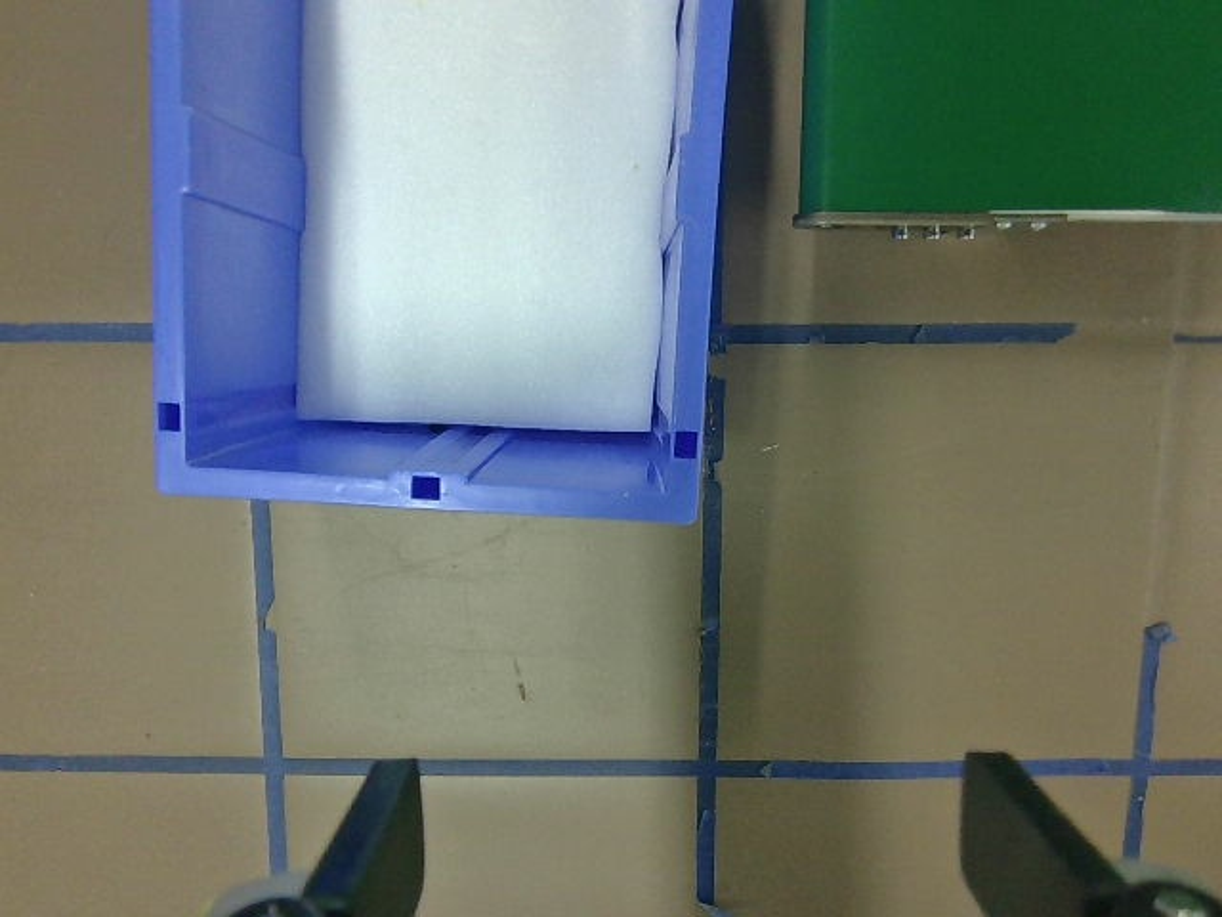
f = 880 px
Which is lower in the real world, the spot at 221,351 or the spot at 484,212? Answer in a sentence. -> Of the spot at 221,351 and the spot at 484,212, the spot at 484,212 is lower.
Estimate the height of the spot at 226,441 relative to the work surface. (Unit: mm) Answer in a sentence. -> Relative to the work surface, the height of the spot at 226,441 is 109mm.
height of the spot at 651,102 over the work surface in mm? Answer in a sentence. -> Measured up from the work surface, the spot at 651,102 is at 33mm.
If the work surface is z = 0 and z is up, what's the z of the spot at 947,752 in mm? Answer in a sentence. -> The spot at 947,752 is 0mm above the work surface.
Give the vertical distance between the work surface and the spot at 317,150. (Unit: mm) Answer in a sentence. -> Measured up from the work surface, the spot at 317,150 is at 36mm.
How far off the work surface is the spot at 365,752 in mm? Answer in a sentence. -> The spot at 365,752 is 0mm above the work surface.
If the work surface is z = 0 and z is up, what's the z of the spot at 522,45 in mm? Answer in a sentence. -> Measured up from the work surface, the spot at 522,45 is at 33mm.
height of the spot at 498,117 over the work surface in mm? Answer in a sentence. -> The spot at 498,117 is 33mm above the work surface.
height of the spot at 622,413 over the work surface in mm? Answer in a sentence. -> Relative to the work surface, the height of the spot at 622,413 is 35mm.
